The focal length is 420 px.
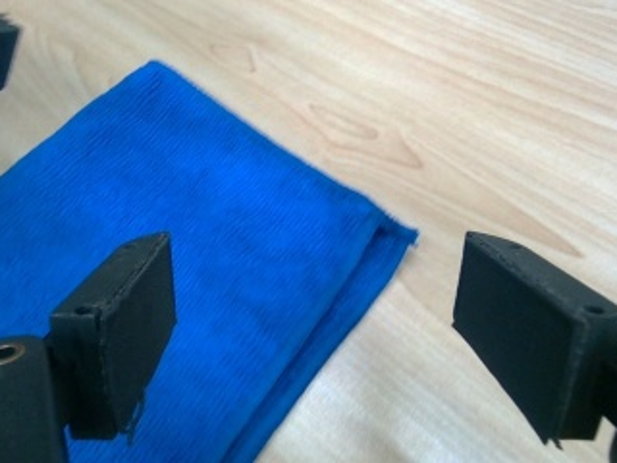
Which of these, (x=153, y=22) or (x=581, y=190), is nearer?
(x=581, y=190)

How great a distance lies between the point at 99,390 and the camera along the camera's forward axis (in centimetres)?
6.5

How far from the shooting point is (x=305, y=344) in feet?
0.49

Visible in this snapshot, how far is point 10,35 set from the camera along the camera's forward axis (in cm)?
11.4

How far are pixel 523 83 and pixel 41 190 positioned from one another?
23.5 cm

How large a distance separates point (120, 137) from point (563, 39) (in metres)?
0.24

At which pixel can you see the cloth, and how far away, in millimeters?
[224, 236], 168 millimeters

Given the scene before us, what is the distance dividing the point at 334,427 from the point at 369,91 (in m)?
0.16

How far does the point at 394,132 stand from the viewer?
20.1 cm

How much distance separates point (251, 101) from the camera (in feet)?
0.68

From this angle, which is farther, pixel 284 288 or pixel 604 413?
pixel 284 288

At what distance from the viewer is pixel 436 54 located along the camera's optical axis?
9.00 inches

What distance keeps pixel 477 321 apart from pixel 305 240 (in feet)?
0.29

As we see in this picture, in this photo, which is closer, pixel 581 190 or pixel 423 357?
pixel 423 357

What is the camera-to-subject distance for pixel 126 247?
8.8 cm

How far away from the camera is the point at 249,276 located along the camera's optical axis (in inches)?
6.31

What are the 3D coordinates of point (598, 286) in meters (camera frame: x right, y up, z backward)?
(0.112, -0.021, -0.169)

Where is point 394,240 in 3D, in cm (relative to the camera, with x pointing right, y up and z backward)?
(3.3, -0.3, -16.8)
